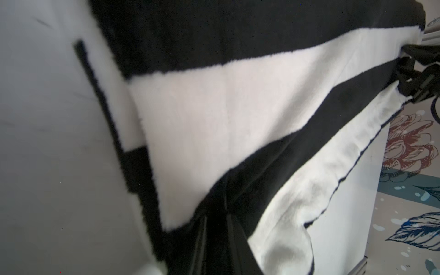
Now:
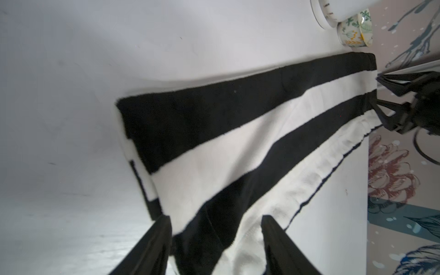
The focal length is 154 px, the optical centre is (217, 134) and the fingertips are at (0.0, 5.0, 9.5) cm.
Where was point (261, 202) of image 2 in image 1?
[300, 174]
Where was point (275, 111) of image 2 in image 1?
[337, 42]
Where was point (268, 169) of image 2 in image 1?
[313, 130]
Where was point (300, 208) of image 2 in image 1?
[338, 184]
